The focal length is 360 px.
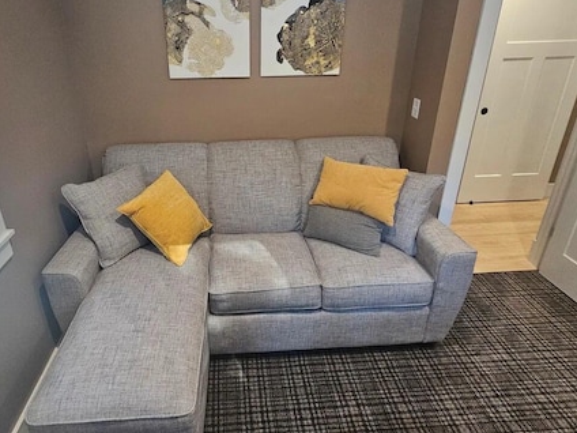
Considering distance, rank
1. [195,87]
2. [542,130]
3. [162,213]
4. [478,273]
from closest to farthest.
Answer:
[162,213] → [195,87] → [478,273] → [542,130]

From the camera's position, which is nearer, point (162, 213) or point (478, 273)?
point (162, 213)

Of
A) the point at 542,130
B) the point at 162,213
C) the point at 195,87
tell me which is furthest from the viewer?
the point at 542,130

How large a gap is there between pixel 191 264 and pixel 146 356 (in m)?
0.57

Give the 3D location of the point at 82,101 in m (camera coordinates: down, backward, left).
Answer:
(-0.75, -2.07, 1.35)

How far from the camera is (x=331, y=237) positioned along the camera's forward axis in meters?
2.08

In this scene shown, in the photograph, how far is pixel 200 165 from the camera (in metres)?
2.16

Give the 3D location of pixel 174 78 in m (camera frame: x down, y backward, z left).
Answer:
(-0.89, -2.13, 0.74)

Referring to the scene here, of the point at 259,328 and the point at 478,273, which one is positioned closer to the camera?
the point at 259,328

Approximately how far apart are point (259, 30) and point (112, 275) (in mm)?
1657

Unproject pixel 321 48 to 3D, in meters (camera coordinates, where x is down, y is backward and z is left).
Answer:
(-1.09, -2.24, -0.20)

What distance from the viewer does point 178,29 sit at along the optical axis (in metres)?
1.99

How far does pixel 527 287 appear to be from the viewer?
2.63 m

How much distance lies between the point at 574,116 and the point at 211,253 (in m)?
3.45

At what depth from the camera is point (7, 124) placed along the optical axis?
1.33 m

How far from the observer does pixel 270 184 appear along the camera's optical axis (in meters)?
2.20

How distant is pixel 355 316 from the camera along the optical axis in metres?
1.93

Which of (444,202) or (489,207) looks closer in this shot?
(444,202)

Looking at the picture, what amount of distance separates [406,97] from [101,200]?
2.07 meters

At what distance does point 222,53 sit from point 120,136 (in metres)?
0.89

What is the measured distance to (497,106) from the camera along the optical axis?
3231 millimetres

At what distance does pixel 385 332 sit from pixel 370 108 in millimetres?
1442

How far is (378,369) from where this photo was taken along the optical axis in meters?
1.99
